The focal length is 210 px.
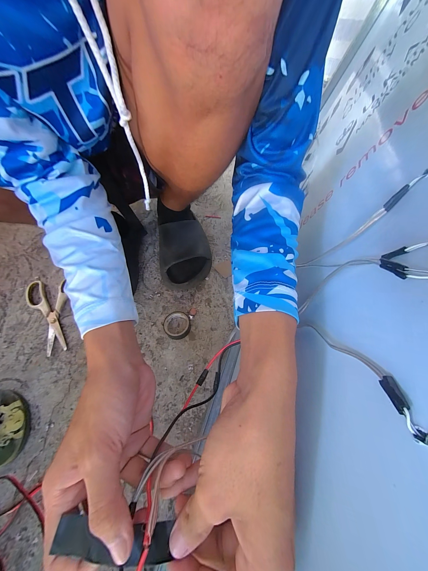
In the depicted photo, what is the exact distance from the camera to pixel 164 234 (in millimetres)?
456

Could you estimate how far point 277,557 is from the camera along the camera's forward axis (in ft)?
0.336

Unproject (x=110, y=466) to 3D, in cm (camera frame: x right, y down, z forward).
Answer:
(-6.7, 11.8, 13.4)

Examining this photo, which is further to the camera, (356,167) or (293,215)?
(356,167)

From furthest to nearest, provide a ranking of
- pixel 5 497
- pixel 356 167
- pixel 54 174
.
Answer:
pixel 5 497
pixel 356 167
pixel 54 174

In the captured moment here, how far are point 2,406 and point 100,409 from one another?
0.336 m

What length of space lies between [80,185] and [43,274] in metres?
0.373

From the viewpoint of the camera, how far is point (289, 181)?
0.223m

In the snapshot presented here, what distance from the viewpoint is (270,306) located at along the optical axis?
0.163 metres

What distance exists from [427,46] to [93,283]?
0.437 meters

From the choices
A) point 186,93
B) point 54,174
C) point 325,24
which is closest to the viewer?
point 186,93

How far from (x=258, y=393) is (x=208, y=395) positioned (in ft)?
0.841

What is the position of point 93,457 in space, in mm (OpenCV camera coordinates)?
(-78, 111, 133)

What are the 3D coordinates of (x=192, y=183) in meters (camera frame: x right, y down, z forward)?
(-0.029, -0.136, 0.274)

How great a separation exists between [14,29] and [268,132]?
0.206 metres

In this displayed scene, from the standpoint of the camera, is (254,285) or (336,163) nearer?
(254,285)

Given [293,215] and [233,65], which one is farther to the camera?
[293,215]

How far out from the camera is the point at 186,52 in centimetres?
12.0

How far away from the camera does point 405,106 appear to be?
0.693 feet

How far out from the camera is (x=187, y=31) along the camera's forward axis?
0.370ft

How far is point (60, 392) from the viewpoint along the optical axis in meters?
0.355

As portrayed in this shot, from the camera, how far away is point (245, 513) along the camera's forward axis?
0.349 feet

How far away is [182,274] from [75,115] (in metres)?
0.288
